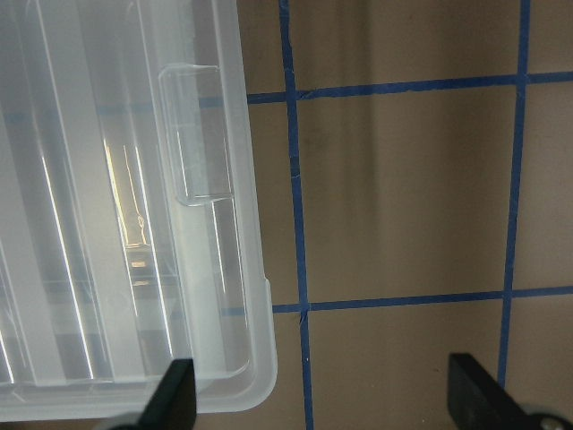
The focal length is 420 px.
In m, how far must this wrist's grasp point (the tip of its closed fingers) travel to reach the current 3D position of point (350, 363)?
0.38

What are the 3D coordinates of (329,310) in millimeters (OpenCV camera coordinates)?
(48, 112, 491)

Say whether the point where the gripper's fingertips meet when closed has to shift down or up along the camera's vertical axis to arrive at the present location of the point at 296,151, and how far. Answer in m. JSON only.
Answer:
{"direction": "up", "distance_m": 0.125}

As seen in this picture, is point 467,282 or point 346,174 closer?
point 346,174

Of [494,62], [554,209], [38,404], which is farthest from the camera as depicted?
[554,209]

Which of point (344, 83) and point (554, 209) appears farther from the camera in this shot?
point (554, 209)

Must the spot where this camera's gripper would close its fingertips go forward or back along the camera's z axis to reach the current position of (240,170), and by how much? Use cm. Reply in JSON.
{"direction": "forward", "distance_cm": 11.6}

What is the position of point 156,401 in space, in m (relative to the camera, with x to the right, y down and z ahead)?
(-0.037, 0.053, 0.117)

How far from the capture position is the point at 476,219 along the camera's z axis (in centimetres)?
46.3

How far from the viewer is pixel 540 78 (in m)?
0.43

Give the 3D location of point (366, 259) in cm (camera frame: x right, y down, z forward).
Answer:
(8.9, 5.1, 47.5)

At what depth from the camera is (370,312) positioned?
491 millimetres

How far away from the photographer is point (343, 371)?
512 millimetres

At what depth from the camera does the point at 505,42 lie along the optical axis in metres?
0.42

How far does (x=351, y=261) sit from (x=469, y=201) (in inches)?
5.73

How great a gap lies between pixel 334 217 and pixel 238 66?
0.24 meters

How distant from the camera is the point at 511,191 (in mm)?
455

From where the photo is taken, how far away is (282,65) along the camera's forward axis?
0.42m

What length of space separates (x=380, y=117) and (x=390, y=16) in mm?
98

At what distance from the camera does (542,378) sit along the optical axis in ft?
1.69

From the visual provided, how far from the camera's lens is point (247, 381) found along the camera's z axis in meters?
0.31

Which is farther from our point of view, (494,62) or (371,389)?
(371,389)

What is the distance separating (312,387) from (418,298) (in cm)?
17.1

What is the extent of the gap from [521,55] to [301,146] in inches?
9.50

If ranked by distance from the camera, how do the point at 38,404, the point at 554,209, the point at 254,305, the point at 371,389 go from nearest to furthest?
the point at 254,305 < the point at 38,404 < the point at 554,209 < the point at 371,389

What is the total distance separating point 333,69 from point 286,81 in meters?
0.05

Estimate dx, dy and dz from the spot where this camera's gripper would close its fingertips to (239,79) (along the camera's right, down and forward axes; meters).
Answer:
(-0.043, -0.144, 0.105)
